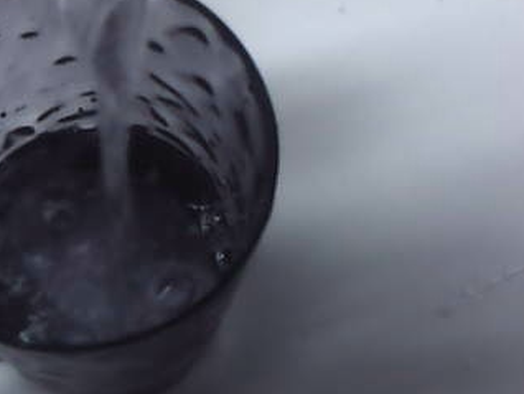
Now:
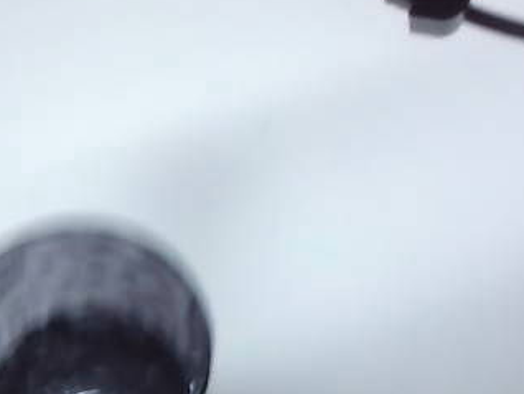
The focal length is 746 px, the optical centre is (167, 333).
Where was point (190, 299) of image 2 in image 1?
[246, 85]
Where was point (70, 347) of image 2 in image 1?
[69, 161]
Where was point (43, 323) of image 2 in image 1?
[32, 126]
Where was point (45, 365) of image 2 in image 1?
[36, 185]
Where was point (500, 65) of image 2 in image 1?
out of view
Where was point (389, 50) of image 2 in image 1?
out of view
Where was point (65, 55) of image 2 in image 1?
out of view
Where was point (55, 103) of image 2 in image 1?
out of view
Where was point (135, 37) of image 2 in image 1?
out of view
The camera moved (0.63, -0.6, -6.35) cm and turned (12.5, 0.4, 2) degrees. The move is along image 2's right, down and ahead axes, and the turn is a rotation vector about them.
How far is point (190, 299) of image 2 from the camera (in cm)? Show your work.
Match in image 1: (246, 85)
Lens distortion: small
Corrected for the turn = (246, 85) rotated by (-12.5, -0.4, -2) degrees = (232, 254)
Parallax in y = 254 - 299 = -45 px
Pixels from centre = 254 - 333 = -79 px
Depth = (focal length * move down - pixels from centre * move ahead) / parallax = (746 * (-0.6) - (-79) * (-6.35)) / (-45) = (-447.6 - 501.65) / (-45) = -949.25 / (-45) = 21.1 cm
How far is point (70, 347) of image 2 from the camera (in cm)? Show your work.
Match in image 1: (69, 161)
Lens distortion: small
Corrected for the turn = (69, 161) rotated by (-12.5, -0.4, -2) degrees = (63, 330)
Parallax in y = 330 - 347 = -17 px
Pixels from centre = 330 - 333 = -3 px
Depth = (focal length * move down - pixels from centre * move ahead) / parallax = (746 * (-0.6) - (-3) * (-6.35)) / (-17) = (-447.6 - 19.05) / (-17) = -466.65 / (-17) = 27.4 cm
